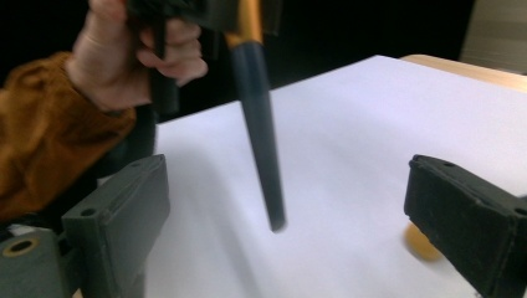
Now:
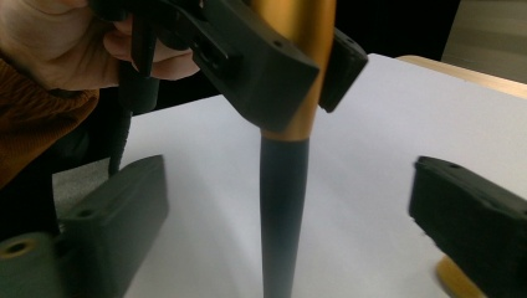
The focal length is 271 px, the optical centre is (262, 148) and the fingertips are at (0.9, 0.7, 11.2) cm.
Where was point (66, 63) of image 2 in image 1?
[113, 84]
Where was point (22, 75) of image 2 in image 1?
[86, 100]
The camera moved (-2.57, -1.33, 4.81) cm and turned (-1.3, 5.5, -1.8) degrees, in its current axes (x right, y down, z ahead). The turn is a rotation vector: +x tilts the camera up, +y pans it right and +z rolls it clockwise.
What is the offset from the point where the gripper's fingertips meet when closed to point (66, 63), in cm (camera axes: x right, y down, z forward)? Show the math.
Match in image 1: (113, 84)
Lens distortion: small
Without the rotation = (113, 84) rotated by (1.3, -5.5, 1.8) degrees = (78, 68)
Parallax in x = 78 - 66 = 12 px
Pixels from centre = 78 - 262 = -184 px
Depth = (focal length * move right - pixels from centre * move ahead) / parallax = (271 * (-2.57) - (-184) * 4.81) / 12 = (-696.47 - (-885.04)) / 12 = 188.57 / 12 = 15.7 cm
Right of the camera ≈ -11.5 cm
Down from the camera ≈ -5.0 cm
Offset = (right, down, depth) - fingertips = (-11.5, -5.0, 15.7) - (0.9, 0.7, 11.2) = (-12.4, -5.7, 4.5) cm
Between the fingers? no
